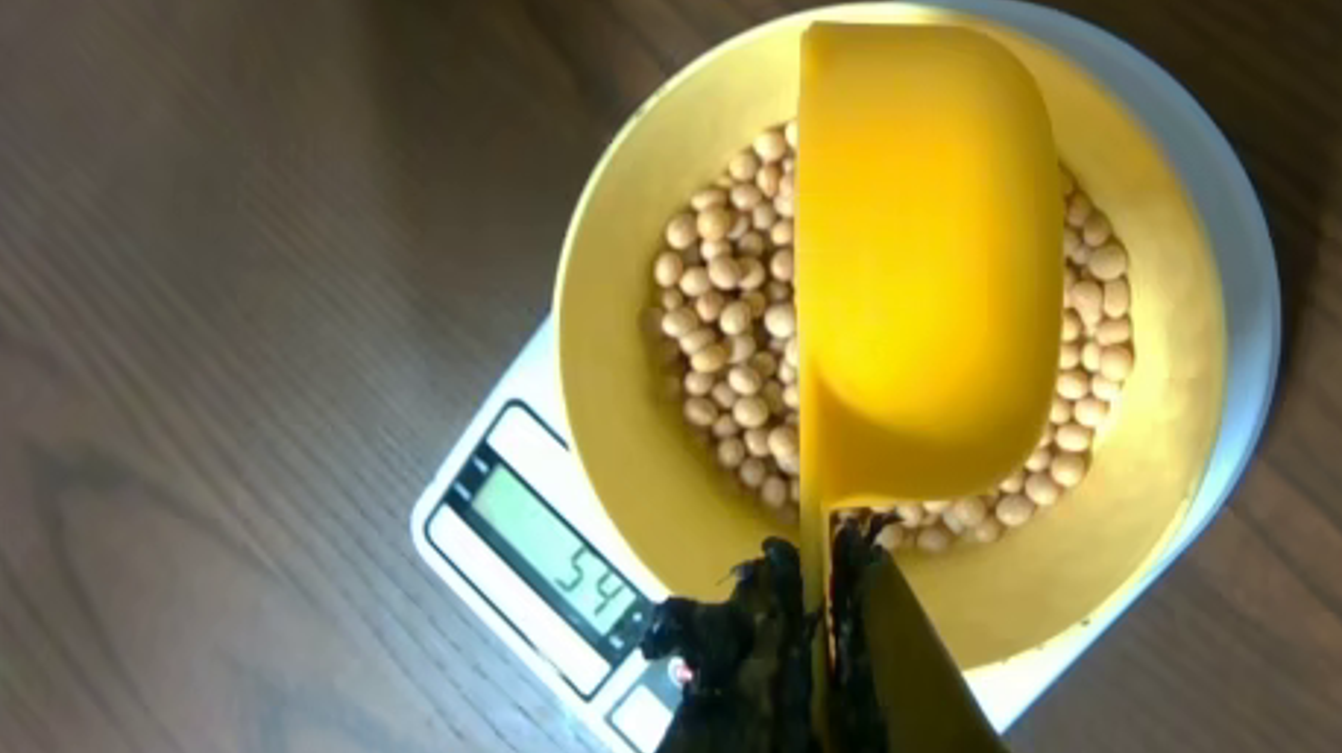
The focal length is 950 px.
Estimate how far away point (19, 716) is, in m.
0.326
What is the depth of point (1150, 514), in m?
0.163
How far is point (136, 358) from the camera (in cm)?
30.8
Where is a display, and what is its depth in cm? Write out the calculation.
Pixel: (596, 590)
Opposite edges: (483, 485), (620, 618)
Apparent span = √((620 - 483)² + (618 - 485)²) = 191 px
Actual span ≈ 5.2 cm
Distance from the camera = focal length · actual span / apparent span = 950 · 5.2 / 191 = 25.9 cm
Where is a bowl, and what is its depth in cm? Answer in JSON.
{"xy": [1012, 590], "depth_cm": 17.7}
